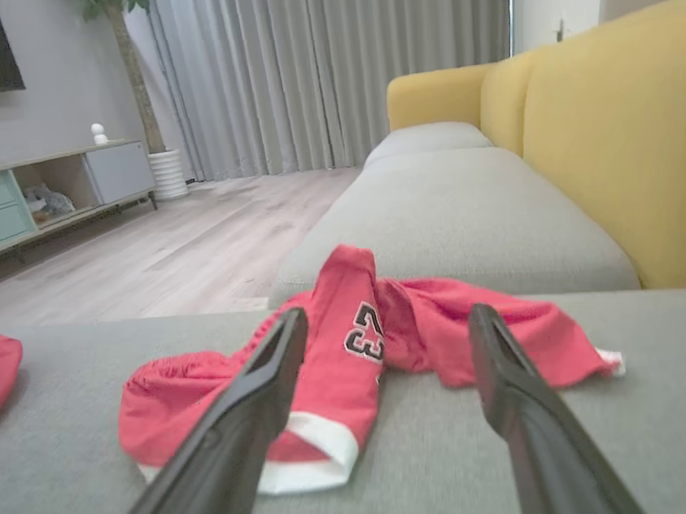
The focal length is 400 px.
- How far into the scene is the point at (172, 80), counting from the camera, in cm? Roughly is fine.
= 378
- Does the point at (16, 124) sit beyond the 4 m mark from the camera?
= nope
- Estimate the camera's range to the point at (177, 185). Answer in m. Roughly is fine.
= 3.33
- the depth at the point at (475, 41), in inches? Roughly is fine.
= 125
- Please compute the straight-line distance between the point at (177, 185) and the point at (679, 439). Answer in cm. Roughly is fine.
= 353
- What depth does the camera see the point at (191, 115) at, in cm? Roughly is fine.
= 385
